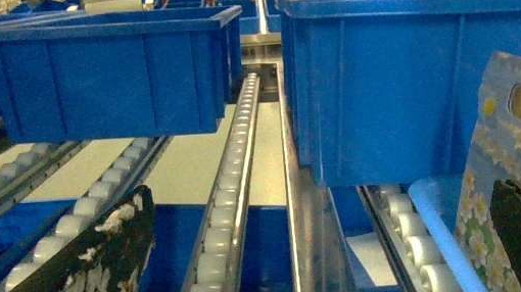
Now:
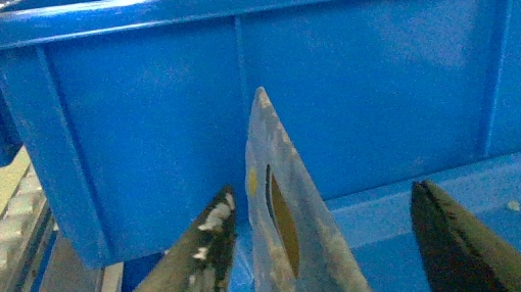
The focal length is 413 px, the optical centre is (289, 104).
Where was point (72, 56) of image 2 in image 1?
[356, 29]
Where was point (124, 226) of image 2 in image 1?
[351, 157]
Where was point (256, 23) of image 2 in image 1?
[473, 22]
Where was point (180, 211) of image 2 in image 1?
[390, 154]
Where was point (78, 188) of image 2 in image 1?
[332, 121]
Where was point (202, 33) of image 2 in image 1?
[437, 23]
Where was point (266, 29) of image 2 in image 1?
[478, 26]
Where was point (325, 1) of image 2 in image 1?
out of view
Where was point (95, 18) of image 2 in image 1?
[378, 5]
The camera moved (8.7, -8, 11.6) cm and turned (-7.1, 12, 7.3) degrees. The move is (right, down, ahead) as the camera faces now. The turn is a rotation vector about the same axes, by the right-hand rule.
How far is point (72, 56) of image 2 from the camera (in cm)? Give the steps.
Same point in image 1: (356, 29)
Lens distortion: small
Without the rotation = (356, 29) rotated by (7.1, -12, -7.3) degrees = (256, -27)
Parallax in x = 256 - 72 = 184 px
Pixels from centre = 256 - 289 = -33 px
Depth = (focal length * move right - pixels from centre * move ahead) / parallax = (413 * 8.7 - (-33) * 11.6) / 184 = (3593.1 - (-382.8)) / 184 = 3975.9 / 184 = 21.6 cm
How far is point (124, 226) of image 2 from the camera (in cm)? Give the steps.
Same point in image 1: (351, 157)
Lens distortion: small
Without the rotation = (351, 157) rotated by (7.1, -12, -7.3) degrees = (267, 103)
Parallax in x = 267 - 124 = 143 px
Pixels from centre = 267 - 289 = -22 px
Depth = (focal length * move right - pixels from centre * move ahead) / parallax = (413 * 8.7 - (-22) * 11.6) / 143 = (3593.1 - (-255.2)) / 143 = 3848.3 / 143 = 26.9 cm
